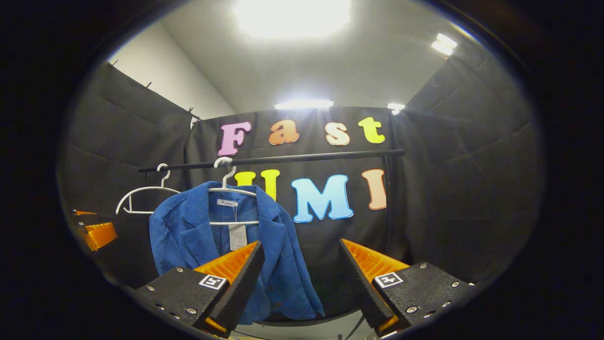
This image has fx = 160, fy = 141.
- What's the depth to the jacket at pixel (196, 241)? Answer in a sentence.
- Looking through the camera, the jacket at pixel (196, 241) is about 267 mm away.
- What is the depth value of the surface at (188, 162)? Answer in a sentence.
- In camera coordinates, the surface at (188, 162) has a depth of 1075 mm.
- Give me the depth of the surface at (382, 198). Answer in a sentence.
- From the lens, the surface at (382, 198) is about 934 mm away.
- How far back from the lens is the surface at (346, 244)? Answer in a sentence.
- The z-distance from the camera to the surface at (346, 244) is 136 mm.
